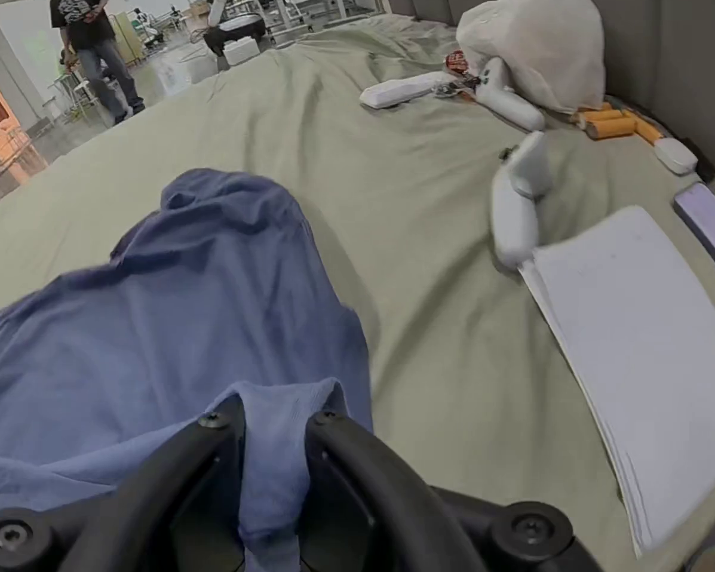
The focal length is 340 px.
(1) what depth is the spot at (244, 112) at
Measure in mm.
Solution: I'd estimate 502 mm.
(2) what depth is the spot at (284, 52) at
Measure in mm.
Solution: I'd estimate 708 mm.
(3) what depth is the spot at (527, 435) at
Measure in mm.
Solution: I'd estimate 174 mm.
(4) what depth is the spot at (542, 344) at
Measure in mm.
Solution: I'd estimate 204 mm.
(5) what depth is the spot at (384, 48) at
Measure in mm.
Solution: I'd estimate 552 mm.
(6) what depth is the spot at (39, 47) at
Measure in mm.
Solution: I'd estimate 3115 mm.
